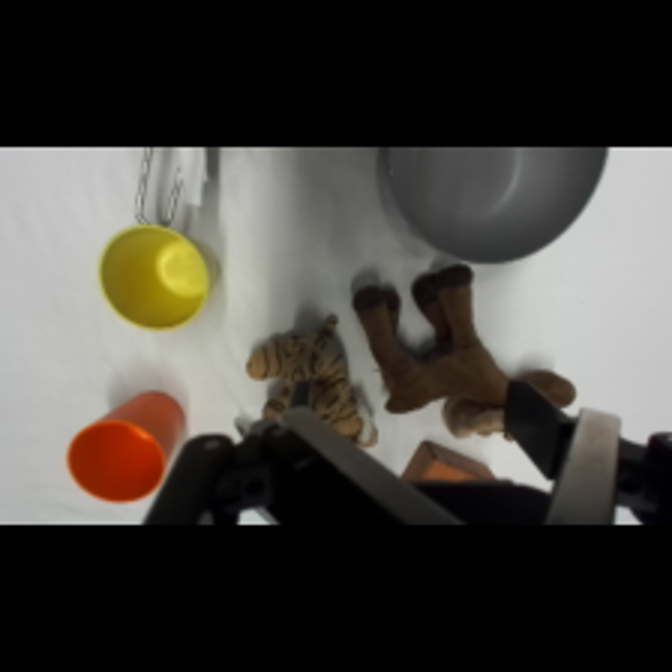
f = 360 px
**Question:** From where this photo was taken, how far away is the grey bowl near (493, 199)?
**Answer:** 350 millimeters

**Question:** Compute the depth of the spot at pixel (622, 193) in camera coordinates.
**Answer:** 362 millimeters

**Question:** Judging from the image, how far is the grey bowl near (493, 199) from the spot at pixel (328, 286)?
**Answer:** 180 millimeters

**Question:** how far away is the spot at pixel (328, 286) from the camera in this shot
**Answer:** 365 millimeters

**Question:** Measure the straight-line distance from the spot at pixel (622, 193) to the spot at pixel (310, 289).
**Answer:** 326 millimeters

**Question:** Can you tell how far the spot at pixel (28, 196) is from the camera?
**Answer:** 324 millimeters

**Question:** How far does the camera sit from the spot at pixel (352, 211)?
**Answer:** 347 millimeters

